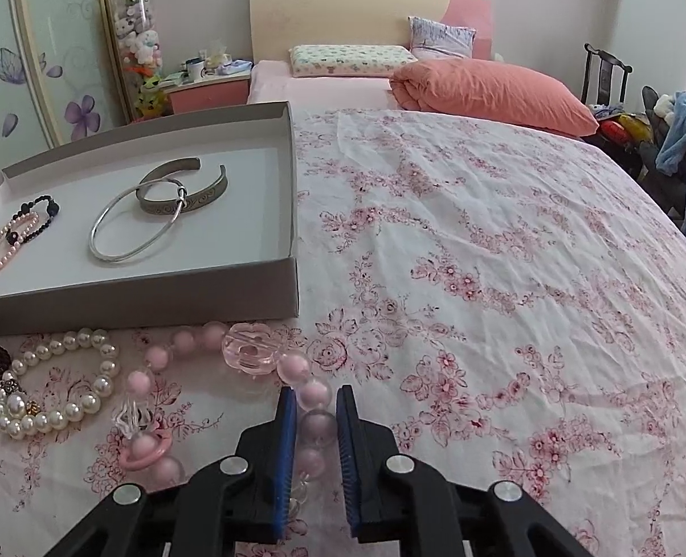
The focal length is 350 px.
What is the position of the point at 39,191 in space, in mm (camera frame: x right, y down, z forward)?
(-296, -97, 243)

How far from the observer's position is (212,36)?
1.626 meters

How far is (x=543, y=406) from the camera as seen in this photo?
0.125 metres

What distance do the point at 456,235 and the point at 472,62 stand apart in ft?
3.939

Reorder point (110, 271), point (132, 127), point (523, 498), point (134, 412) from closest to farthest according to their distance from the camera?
point (523, 498), point (134, 412), point (110, 271), point (132, 127)

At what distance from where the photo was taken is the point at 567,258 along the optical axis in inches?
7.68

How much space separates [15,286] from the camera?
15.7cm

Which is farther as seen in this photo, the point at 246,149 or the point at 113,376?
the point at 246,149

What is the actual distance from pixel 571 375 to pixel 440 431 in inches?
2.96

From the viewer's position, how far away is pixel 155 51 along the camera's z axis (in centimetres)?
149.7

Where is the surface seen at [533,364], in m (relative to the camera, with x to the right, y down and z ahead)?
(0.087, 0.037, 0.140)

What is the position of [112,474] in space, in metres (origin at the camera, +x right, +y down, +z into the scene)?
(-0.086, 0.072, 0.095)

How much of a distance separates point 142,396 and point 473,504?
125 millimetres

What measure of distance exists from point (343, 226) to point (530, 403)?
0.442ft

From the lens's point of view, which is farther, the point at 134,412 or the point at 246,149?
the point at 246,149

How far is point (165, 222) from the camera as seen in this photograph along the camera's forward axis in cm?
19.8

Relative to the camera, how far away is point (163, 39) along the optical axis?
1547 millimetres

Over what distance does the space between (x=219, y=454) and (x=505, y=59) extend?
2.719 m

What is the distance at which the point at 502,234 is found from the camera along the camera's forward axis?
8.07 inches

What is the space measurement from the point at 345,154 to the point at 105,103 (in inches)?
81.65

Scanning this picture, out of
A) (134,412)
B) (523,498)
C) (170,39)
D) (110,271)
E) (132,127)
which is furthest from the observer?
(170,39)

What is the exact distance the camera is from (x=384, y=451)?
0.078 metres

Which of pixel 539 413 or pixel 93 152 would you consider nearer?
pixel 539 413
